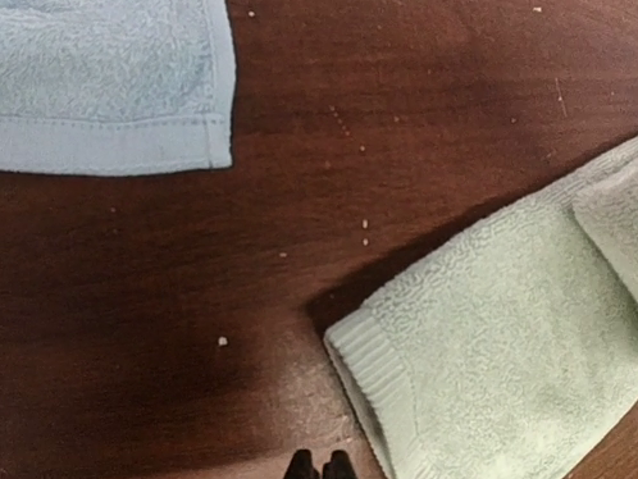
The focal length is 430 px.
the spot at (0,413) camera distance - 0.11 m
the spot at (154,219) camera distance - 0.12 m
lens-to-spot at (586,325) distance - 0.16 m
